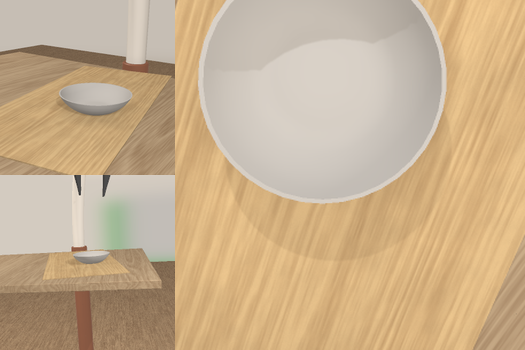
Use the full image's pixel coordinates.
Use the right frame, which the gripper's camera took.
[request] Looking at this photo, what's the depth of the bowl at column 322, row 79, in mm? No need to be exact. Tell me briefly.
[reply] 359 mm or so.
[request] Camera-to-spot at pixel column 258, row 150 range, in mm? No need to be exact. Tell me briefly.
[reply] Estimated at 353 mm.
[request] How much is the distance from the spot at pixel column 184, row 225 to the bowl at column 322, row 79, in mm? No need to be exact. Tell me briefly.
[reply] Around 148 mm.
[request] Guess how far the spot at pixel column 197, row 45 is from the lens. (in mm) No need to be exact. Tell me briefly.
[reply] Around 347 mm.
